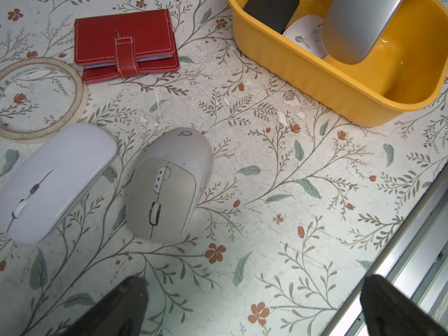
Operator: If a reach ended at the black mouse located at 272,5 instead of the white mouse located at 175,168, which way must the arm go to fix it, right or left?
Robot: Left
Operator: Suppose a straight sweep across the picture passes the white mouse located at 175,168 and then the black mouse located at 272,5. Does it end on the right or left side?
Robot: Right
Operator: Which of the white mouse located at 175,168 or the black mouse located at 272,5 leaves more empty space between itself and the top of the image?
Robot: The white mouse
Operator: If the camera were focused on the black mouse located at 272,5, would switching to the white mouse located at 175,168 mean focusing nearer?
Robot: Yes
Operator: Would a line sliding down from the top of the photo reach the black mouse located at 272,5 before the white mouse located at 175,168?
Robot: Yes
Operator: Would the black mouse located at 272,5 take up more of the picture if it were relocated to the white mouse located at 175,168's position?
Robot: Yes
